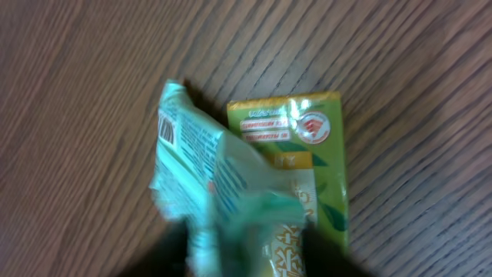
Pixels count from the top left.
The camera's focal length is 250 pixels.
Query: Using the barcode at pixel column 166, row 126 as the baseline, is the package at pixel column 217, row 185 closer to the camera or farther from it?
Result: closer
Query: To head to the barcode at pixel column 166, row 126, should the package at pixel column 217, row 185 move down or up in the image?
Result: up
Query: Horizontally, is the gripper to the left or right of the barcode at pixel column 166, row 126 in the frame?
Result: right
